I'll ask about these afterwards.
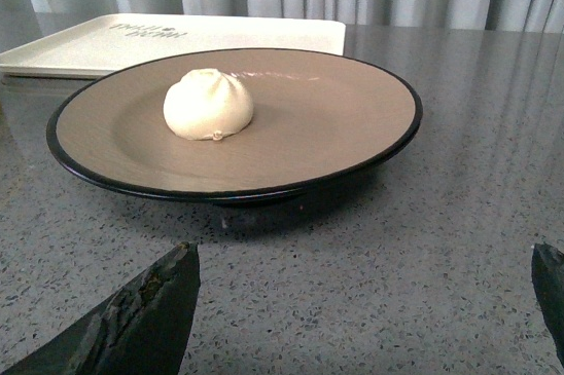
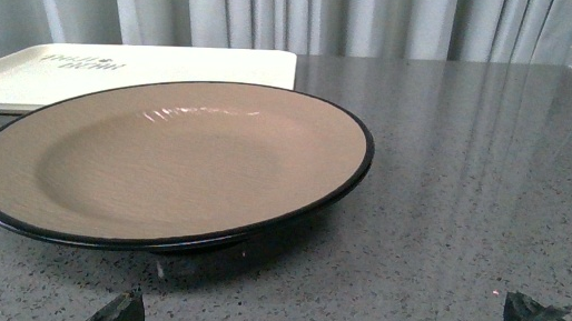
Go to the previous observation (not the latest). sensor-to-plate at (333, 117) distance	29.2 cm.
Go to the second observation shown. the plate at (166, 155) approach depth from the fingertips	20.4 cm.
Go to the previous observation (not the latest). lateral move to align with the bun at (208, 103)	Left: 7.8 cm.
